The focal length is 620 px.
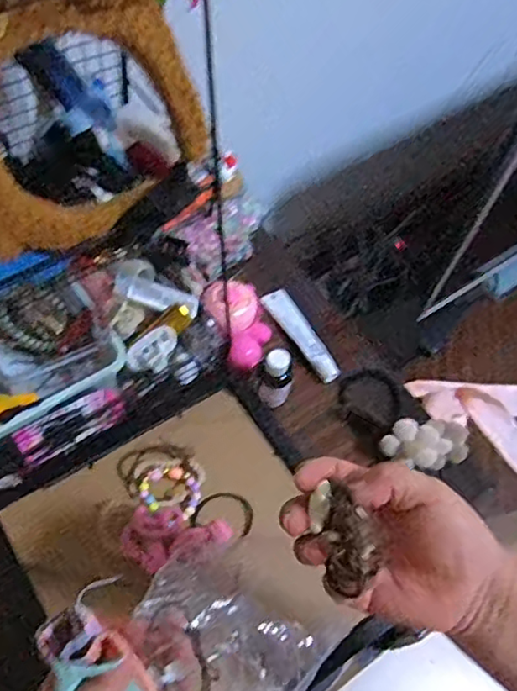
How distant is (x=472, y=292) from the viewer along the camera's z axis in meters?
1.03

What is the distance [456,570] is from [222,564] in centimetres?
22.5

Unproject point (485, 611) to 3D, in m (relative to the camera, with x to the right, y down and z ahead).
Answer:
(0.124, 0.146, 0.334)

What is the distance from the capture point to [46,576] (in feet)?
1.58

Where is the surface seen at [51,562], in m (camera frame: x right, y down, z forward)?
(-0.170, 0.178, 0.485)

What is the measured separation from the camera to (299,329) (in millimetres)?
651

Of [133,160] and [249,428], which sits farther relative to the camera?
[249,428]

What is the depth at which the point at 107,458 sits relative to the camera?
0.55m

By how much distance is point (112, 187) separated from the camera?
43.1 centimetres

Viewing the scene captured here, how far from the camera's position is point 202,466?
551 mm

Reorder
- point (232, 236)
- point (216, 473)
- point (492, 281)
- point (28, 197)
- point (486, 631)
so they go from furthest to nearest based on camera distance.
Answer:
1. point (492, 281)
2. point (232, 236)
3. point (216, 473)
4. point (28, 197)
5. point (486, 631)

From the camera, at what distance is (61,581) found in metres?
0.48

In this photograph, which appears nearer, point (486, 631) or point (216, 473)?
point (486, 631)

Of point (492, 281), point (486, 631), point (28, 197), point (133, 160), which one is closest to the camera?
point (486, 631)

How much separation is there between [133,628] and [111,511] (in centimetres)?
18.5

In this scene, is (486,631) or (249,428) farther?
(249,428)

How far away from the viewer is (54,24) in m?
0.35

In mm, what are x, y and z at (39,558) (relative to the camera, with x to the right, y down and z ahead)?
(-180, 175, 485)

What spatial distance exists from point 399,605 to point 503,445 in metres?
0.62

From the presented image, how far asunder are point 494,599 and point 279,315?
38.3 cm

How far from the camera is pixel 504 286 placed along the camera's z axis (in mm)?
1040

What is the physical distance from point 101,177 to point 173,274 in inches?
6.90

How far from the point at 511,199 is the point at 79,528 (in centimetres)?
96.9
